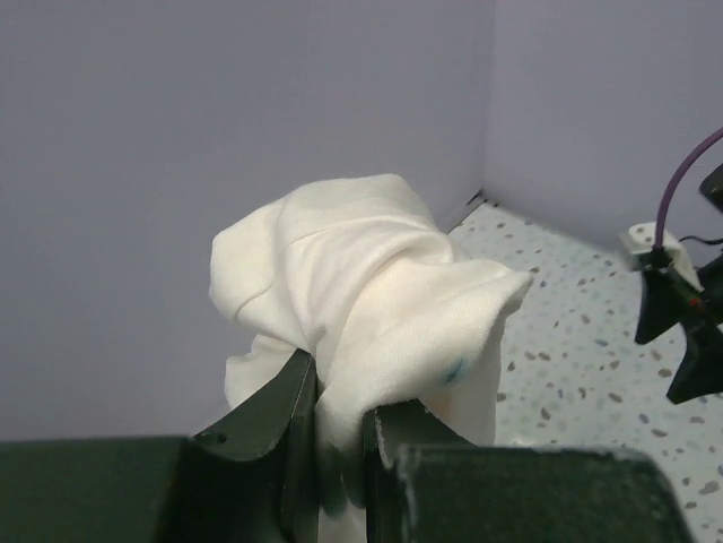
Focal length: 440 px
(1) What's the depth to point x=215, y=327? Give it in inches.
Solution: Roughly 24.8 in.
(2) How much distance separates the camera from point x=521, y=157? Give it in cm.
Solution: Close to 96.4 cm.
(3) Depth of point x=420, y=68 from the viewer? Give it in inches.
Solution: Point x=420, y=68 sits about 28.6 in away.
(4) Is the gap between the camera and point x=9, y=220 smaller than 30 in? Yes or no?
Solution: yes
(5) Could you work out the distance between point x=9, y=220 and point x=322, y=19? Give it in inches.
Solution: Straight line: 16.4 in.
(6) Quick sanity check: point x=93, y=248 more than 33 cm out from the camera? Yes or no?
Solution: yes
